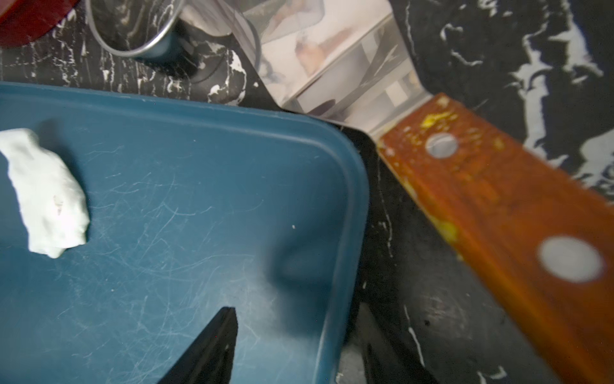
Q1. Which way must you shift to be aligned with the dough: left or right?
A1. left

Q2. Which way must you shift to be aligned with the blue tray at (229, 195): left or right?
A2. left

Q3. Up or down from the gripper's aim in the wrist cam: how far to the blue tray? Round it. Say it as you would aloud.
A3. up three centimetres

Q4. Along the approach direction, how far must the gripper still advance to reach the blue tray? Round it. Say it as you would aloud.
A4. five centimetres

